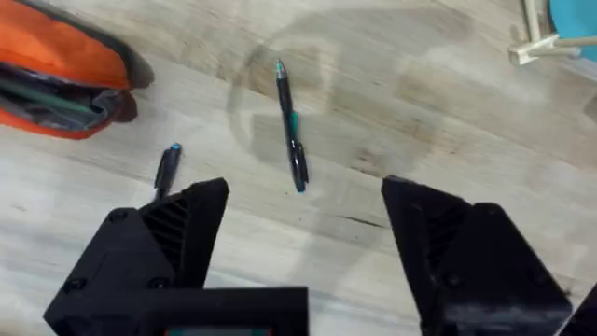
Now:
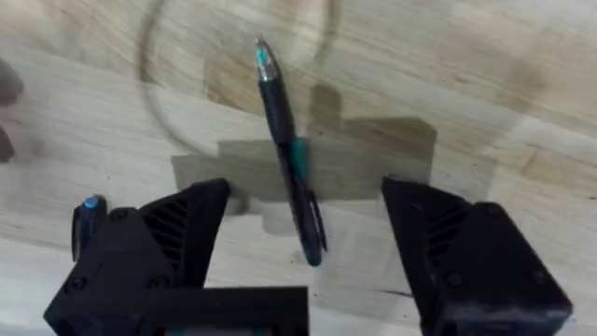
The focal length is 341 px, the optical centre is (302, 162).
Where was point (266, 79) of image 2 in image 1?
[280, 78]
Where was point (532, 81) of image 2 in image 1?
[410, 87]
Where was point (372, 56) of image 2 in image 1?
[332, 71]
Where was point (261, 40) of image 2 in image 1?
[279, 60]
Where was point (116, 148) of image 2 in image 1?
[195, 115]
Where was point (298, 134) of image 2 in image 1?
[295, 110]
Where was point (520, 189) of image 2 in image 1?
[414, 147]
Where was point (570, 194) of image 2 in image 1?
[441, 152]
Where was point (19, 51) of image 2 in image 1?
[158, 60]
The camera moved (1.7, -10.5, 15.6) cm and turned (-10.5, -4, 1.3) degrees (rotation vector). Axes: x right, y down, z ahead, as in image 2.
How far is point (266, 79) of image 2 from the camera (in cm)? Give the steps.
Same point in image 1: (280, 78)
Lens distortion: small
Corrected for the turn = (280, 78) rotated by (10.5, 4, -1.3) degrees = (300, 8)
Shift in y = 8 - 79 = -71 px
Pixels from centre = 8 - 162 = -154 px
Depth = (focal length * move down - pixels from centre * move ahead) / shift = (341 * (-10.5) - (-154) * 15.6) / (-71) = (-3580.5 - (-2402.4)) / (-71) = -1178.1 / (-71) = 16.6 cm
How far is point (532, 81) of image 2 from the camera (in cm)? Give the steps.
Same point in image 1: (410, 87)
Lens distortion: small
Corrected for the turn = (410, 87) rotated by (10.5, 4, -1.3) degrees = (442, 12)
Shift in x = 442 - 532 = -90 px
Pixels from centre = 442 - 302 = 140 px
Depth = (focal length * move right - pixels from centre * move ahead) / shift = (341 * 1.7 - 140 * 15.6) / (-90) = (579.7 - 2184) / (-90) = -1604.3 / (-90) = 17.8 cm
